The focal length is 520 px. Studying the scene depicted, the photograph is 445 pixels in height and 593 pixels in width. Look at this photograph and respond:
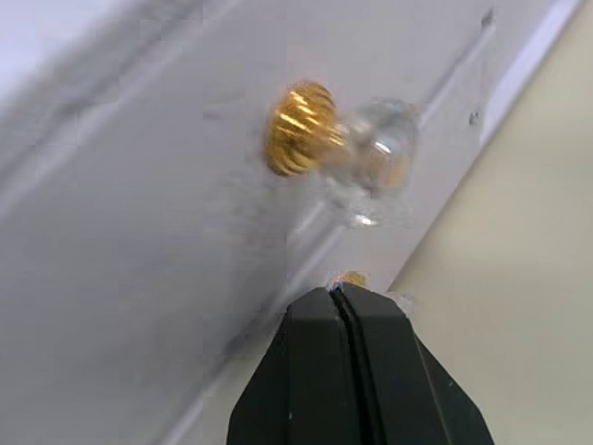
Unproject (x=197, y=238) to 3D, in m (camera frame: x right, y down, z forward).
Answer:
(-0.013, 0.002, 0.070)

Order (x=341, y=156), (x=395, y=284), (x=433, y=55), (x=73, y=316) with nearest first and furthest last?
1. (x=73, y=316)
2. (x=341, y=156)
3. (x=433, y=55)
4. (x=395, y=284)

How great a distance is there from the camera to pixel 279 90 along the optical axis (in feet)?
0.24

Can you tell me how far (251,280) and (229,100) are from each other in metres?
0.03

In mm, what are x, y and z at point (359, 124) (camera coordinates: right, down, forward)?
(10, -16, 85)

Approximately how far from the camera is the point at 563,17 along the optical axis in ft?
0.63

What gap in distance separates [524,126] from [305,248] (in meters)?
0.12

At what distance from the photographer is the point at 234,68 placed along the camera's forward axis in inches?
2.53

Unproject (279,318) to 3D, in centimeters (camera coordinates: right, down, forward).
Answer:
(-0.3, 1.8, 9.5)

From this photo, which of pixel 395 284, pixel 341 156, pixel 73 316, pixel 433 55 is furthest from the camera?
pixel 395 284

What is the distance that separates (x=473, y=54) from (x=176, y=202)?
87mm

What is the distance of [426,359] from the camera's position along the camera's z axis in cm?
7.2

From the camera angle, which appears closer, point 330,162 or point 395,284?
point 330,162

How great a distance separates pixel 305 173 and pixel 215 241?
0.75 inches

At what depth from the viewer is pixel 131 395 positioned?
0.07 meters

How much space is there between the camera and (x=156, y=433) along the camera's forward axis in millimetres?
80

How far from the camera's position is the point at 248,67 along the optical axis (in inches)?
2.59

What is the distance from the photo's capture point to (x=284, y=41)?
2.72 inches

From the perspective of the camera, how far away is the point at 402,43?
0.09 metres

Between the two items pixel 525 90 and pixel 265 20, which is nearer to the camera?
pixel 265 20

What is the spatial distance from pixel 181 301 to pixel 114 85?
3.1 cm

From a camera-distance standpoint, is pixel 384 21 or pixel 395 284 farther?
pixel 395 284
